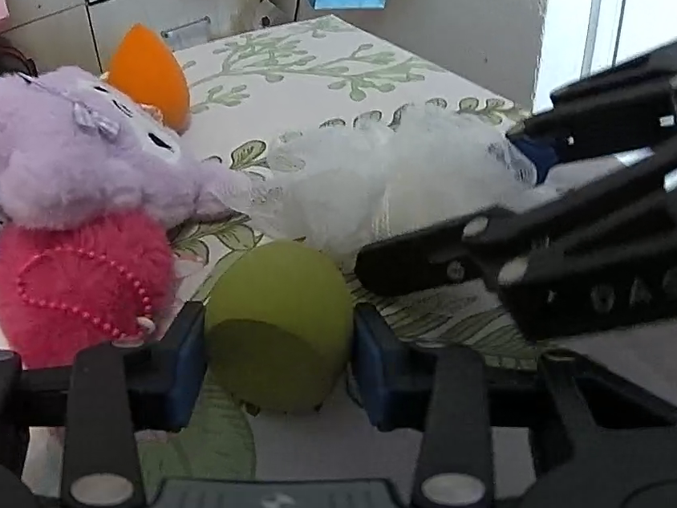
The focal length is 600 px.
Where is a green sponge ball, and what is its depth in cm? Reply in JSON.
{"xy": [277, 313], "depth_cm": 12.8}
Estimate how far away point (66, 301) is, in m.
0.16
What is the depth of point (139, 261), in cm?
17.7
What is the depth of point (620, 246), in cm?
10.3
